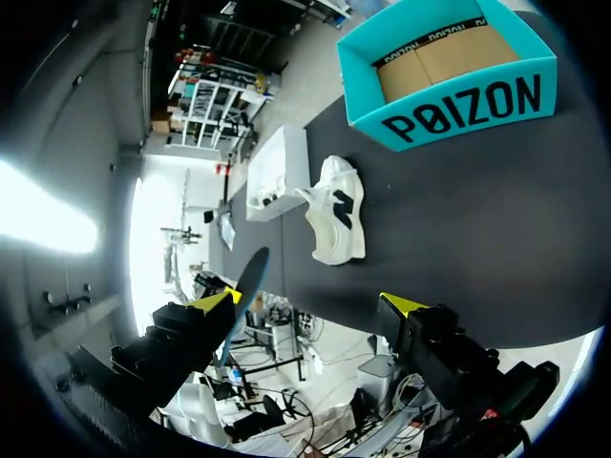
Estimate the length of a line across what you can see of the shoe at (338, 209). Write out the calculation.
Real size ≈ 14.2 cm
Opposite edges: (305, 218), (361, 203)
Size in the image = √((361 - 305)² + (218 - 203)²) = 58 px
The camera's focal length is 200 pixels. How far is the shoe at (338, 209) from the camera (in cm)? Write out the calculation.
Depth = focal length × real size / size in the image = 200 × 14.2 / 58 = 49.0 cm
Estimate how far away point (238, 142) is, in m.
4.367
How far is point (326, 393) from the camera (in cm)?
157.6
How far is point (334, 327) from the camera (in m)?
1.597
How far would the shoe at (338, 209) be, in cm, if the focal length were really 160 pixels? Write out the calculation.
Depth = focal length × real size / size in the image = 160 × 14.2 / 58 = 39.2 cm
